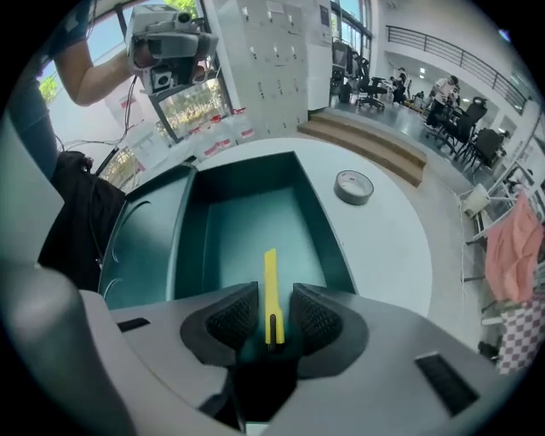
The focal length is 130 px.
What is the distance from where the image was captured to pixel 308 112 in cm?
187.8

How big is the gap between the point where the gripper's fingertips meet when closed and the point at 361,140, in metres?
2.222

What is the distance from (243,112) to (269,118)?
35.6cm

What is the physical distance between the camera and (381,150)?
131.8 cm

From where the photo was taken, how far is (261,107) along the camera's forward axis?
132.7 cm

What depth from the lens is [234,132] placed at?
5.091 feet

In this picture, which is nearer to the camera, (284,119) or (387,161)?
(387,161)

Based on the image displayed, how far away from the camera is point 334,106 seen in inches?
75.33

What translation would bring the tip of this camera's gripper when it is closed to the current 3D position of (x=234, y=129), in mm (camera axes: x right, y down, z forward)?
(-541, -1317, 1411)

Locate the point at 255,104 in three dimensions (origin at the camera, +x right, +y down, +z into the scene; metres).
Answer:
(-0.233, -1.469, 1.293)

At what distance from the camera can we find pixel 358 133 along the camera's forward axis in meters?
1.526

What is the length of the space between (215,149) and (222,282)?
179.8 centimetres

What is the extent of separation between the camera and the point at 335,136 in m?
1.564

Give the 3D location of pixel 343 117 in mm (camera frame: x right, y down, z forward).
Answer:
(1213, -1801, 1743)

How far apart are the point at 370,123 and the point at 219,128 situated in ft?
7.671

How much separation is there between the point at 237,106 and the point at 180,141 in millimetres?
921

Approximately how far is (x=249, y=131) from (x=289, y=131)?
68.4cm

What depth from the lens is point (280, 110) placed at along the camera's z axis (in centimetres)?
150.8

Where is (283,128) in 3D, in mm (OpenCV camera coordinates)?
(151, -1449, 1764)

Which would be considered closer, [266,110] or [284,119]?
[266,110]

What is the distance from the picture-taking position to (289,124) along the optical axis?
1.787 m

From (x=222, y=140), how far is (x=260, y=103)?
26.60 inches

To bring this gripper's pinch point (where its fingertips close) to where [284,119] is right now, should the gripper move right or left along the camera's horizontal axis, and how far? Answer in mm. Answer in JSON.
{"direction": "right", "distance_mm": 166}

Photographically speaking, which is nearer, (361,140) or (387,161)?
(387,161)
